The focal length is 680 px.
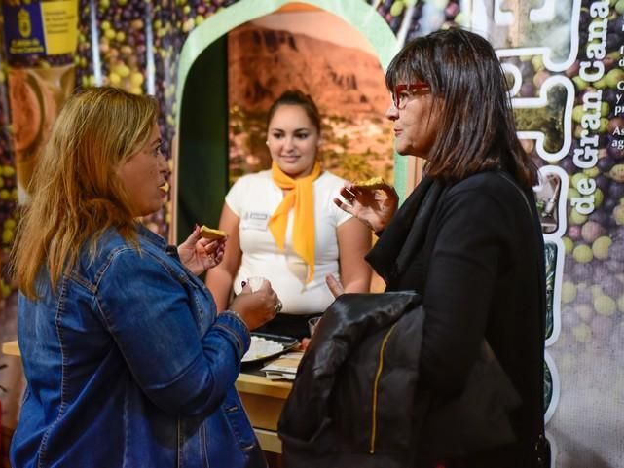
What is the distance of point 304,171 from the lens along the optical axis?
2.66 m

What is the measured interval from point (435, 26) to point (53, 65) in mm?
1726

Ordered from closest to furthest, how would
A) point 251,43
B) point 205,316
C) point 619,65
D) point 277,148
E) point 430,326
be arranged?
point 430,326 < point 205,316 < point 619,65 < point 277,148 < point 251,43

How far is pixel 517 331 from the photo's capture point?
4.00ft

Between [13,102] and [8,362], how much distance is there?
1254mm

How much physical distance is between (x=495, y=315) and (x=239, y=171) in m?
2.19

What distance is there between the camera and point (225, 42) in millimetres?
3205

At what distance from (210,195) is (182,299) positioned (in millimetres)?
1955

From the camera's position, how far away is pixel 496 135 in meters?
1.26

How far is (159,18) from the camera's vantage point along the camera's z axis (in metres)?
2.77

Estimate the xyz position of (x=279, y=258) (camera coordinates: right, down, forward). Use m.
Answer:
(-0.12, 0.09, 2.62)

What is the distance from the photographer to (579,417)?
2221mm

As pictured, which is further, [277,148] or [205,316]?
[277,148]

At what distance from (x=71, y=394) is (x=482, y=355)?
76cm

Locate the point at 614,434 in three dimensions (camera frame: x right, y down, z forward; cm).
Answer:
(97, 64, 217)

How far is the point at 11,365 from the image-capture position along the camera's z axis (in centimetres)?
328

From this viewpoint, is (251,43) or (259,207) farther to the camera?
(251,43)

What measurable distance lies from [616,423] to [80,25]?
2594 millimetres

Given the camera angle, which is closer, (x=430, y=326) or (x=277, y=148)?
(x=430, y=326)

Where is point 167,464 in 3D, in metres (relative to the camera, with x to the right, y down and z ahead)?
(-0.28, 0.45, 1.30)

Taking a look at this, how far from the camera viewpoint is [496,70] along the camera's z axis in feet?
4.13

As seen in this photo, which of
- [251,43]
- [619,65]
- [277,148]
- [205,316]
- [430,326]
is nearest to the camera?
[430,326]

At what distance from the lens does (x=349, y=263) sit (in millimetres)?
2568
